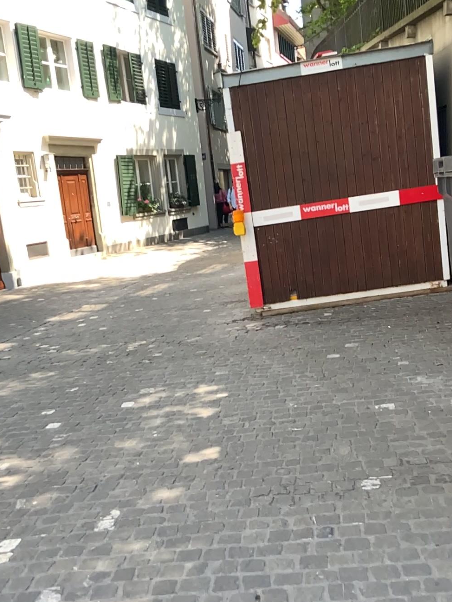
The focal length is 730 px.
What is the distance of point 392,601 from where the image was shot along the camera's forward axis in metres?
2.24

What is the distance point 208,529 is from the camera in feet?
9.40

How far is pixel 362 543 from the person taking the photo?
2.61 meters

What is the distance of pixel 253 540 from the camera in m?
2.73

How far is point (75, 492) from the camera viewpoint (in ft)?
11.4

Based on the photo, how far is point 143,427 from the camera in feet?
14.4

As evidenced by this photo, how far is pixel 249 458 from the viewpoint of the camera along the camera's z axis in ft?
11.9

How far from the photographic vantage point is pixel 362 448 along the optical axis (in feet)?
11.6
